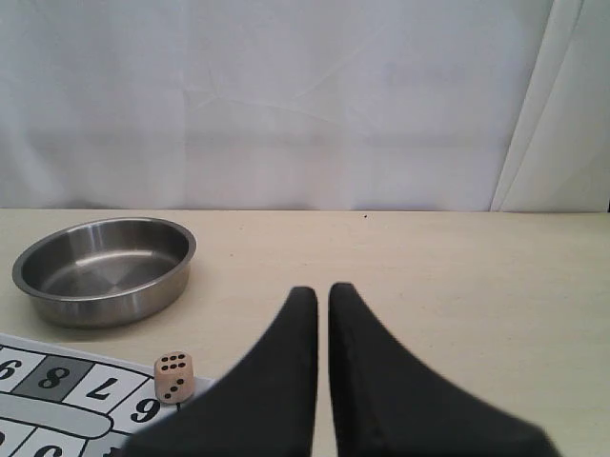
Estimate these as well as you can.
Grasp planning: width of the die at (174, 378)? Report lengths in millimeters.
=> around 30 millimeters
